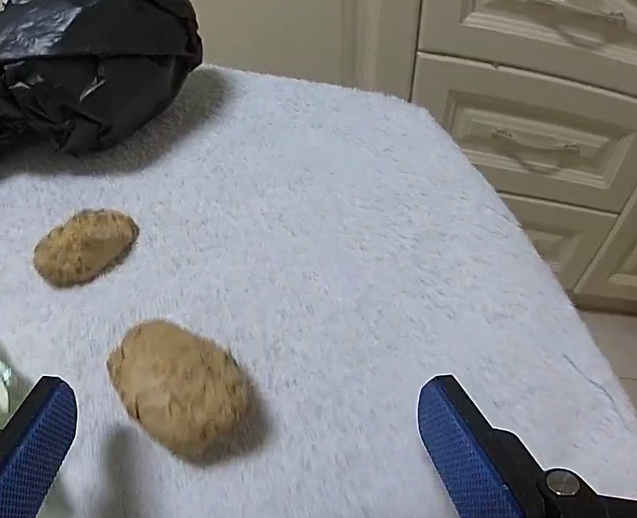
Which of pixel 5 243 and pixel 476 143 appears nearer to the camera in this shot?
pixel 5 243

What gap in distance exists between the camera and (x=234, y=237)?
16.2 centimetres

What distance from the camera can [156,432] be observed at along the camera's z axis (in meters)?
0.107

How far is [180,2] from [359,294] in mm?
137

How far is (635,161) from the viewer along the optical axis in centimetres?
62.8

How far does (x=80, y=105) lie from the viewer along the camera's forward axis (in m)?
0.157

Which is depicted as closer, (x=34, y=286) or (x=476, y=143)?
(x=34, y=286)

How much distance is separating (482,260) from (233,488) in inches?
3.88

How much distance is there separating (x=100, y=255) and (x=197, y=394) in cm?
6.8

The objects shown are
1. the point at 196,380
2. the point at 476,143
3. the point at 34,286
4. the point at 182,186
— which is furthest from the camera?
the point at 476,143

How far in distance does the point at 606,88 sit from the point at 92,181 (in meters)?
0.640

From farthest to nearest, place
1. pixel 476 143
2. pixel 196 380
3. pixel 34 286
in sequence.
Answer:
pixel 476 143 > pixel 34 286 > pixel 196 380

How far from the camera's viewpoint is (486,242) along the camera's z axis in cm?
15.2

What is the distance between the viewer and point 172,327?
0.124 metres

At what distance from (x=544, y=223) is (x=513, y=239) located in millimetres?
698

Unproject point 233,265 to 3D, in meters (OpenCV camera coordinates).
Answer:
(-0.027, 0.002, 0.155)

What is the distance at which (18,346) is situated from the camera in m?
0.135

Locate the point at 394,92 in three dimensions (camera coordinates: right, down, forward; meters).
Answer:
(0.106, -0.220, 0.627)

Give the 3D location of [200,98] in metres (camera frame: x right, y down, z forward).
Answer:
(-0.052, -0.073, 0.211)

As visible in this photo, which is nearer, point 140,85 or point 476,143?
point 140,85

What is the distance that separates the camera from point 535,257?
0.487 feet

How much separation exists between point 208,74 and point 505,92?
1.626ft

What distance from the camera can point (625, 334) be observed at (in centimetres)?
92.5
